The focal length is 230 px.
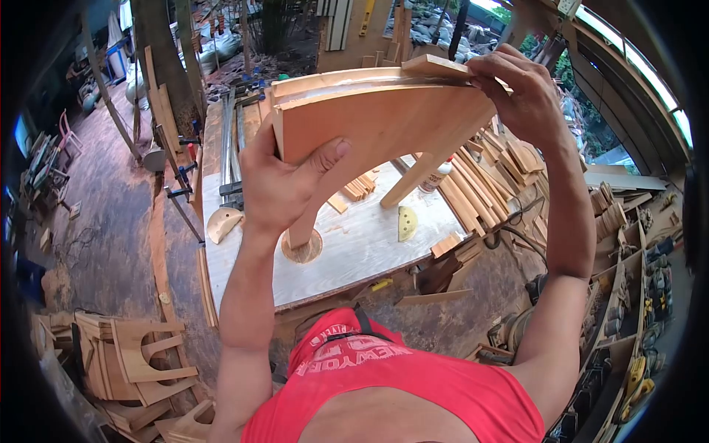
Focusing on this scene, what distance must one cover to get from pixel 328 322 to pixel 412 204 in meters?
0.466

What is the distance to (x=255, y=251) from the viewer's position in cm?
21.8

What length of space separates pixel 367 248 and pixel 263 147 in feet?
1.693

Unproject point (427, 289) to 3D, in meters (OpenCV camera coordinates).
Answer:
(0.478, 0.478, 1.395)

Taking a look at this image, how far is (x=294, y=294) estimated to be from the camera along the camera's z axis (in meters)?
0.554

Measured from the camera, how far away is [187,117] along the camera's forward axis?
1.559m

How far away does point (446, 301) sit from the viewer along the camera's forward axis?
4.807 feet

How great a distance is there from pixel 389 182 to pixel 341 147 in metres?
0.603

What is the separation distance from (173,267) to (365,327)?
158.5cm

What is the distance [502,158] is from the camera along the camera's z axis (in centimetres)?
88.3

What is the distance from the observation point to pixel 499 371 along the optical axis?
0.543 feet

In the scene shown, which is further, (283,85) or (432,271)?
(432,271)

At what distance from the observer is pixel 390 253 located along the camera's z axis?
2.187ft

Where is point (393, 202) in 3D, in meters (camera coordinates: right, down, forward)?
(0.117, -0.045, 0.684)

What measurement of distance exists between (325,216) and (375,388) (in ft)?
1.710

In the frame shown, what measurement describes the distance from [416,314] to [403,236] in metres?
0.992

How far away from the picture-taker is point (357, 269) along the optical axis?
623mm

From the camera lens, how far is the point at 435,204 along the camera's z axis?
779 millimetres

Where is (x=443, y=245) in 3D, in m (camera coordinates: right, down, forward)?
(0.292, 0.094, 0.703)
